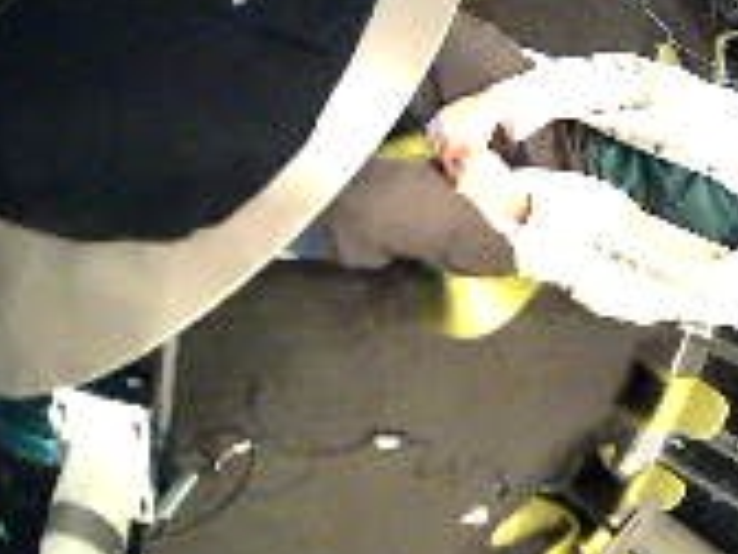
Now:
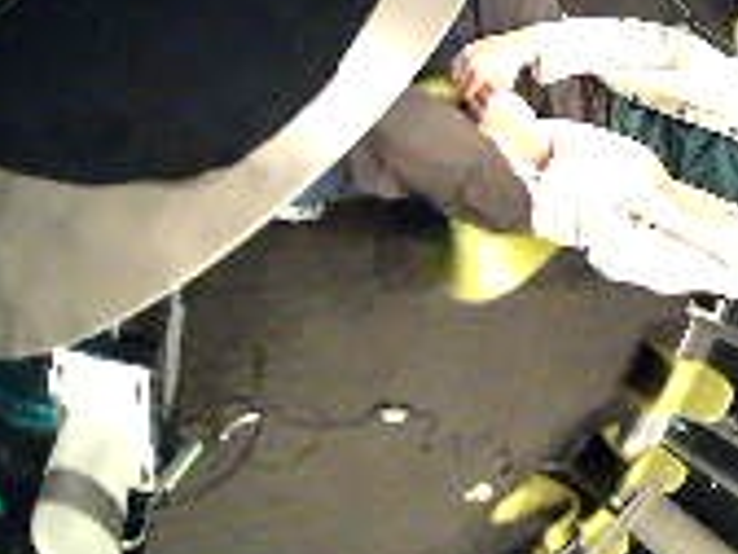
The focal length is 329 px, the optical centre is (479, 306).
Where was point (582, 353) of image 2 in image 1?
[575, 376]
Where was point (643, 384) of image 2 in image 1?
[637, 404]
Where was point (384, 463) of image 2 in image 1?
[380, 490]
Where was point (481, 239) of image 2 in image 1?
[468, 278]
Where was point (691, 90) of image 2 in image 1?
[668, 128]
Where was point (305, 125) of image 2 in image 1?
[276, 193]
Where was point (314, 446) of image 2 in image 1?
[309, 474]
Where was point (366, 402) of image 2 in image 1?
[360, 430]
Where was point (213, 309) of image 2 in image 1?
[206, 343]
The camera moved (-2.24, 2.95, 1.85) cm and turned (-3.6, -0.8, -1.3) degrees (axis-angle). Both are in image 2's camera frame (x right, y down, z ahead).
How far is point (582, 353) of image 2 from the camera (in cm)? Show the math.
In image 1: (575, 376)
Lens distortion: small
With the camera's turn undone = (575, 376) rotated by (3.6, 0.8, 1.3) degrees = (577, 357)
Parallax in x = 577 - 582 = -5 px, too small to triangulate
Depth: about 201.0 cm
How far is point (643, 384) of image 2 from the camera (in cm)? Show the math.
In image 1: (637, 404)
Lens distortion: too large to triangulate
Depth: about 237.7 cm
